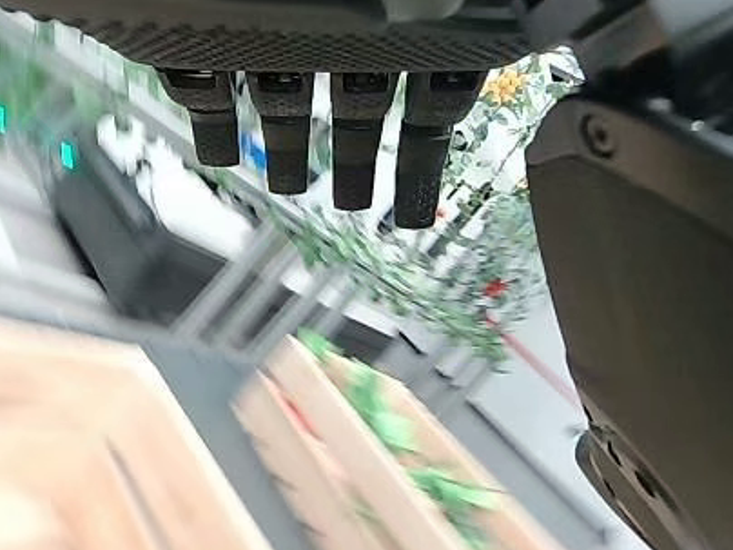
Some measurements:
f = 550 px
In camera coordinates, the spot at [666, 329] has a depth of 0.073 m.
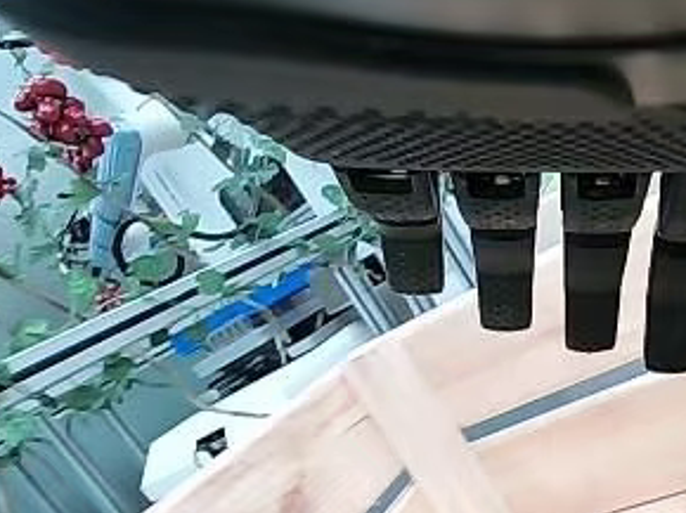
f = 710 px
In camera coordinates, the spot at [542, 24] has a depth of 0.054 m.
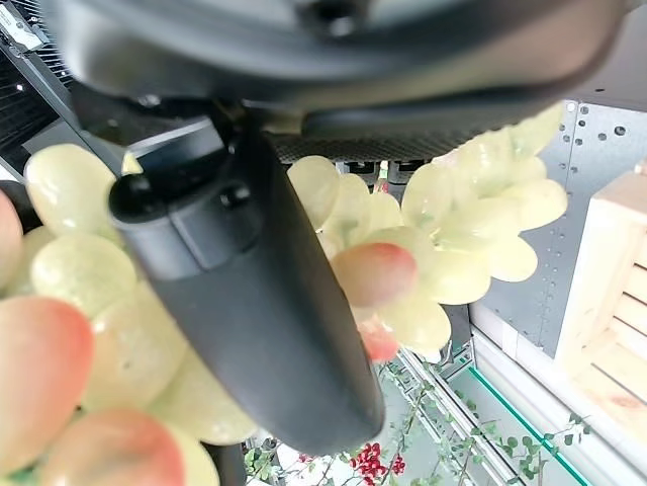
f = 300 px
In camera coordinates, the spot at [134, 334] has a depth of 0.068 m.
